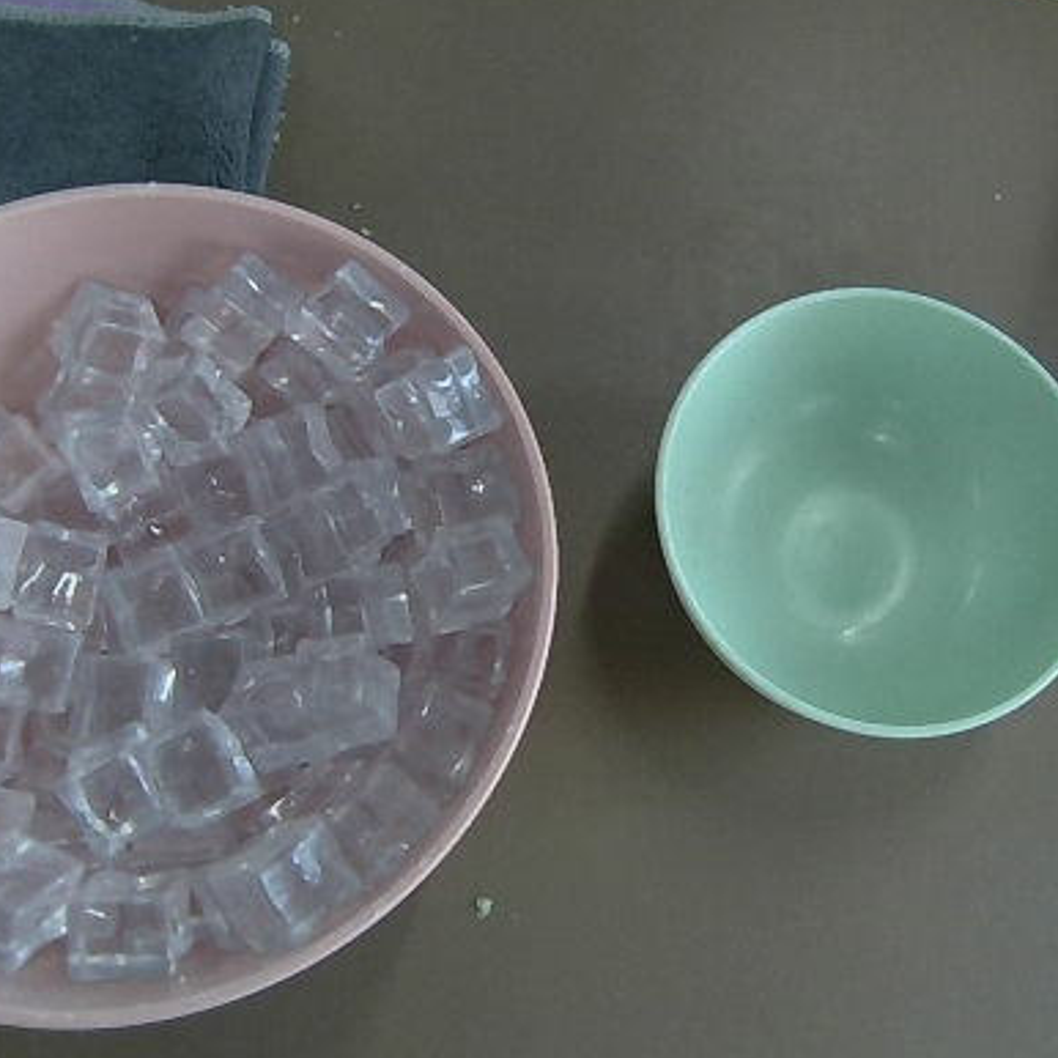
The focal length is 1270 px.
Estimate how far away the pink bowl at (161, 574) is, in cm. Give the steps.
Real size ≈ 19.7 cm
Opposite edges: (161, 187), (161, 1018)
Size in pixels = 1018 - 187 = 831 px
Depth = focal length * real size / size in pixels = 1270 * 19.7 / 831 = 30.1 cm
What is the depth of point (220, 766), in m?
0.318
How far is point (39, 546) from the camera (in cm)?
33.9
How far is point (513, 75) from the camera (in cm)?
45.5
